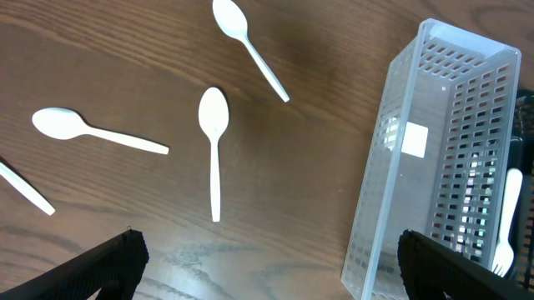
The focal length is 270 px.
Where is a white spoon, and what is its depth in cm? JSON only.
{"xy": [214, 115], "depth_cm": 35.0}
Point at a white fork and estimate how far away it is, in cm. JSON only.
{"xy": [503, 258], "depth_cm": 36.3}
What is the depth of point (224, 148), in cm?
35.2
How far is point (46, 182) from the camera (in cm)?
32.0
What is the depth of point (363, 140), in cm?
37.6
